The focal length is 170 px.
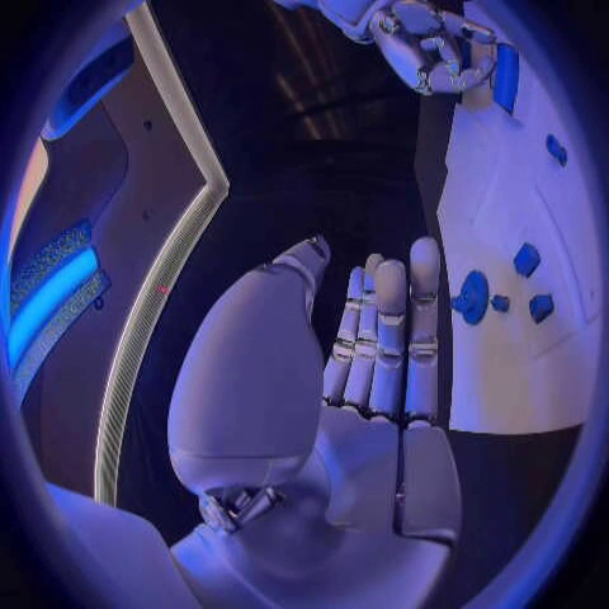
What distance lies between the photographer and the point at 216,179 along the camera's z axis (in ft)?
4.199

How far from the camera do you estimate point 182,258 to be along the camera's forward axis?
1.163 meters

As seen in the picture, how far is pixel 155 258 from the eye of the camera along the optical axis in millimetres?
1007

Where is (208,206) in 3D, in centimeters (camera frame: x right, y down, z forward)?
(-87.0, -68.7, 127.7)

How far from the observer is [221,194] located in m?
1.346

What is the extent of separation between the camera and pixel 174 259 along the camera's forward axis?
1.115 metres

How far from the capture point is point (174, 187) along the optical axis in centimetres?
104.3

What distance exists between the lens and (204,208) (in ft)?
4.119

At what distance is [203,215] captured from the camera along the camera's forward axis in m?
1.256

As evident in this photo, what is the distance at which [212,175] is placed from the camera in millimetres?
1245
